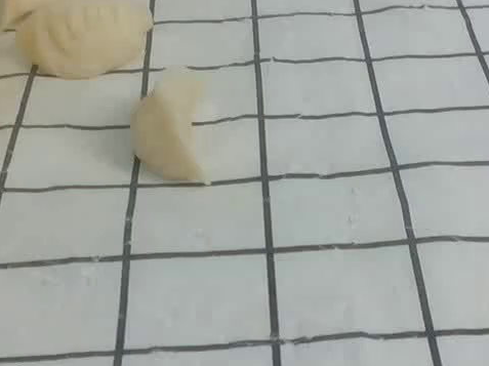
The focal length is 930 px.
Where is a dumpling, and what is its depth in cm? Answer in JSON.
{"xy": [81, 38], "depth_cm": 40.7}
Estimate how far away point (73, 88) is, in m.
0.39
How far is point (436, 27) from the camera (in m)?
0.42
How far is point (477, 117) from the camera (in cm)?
36.8
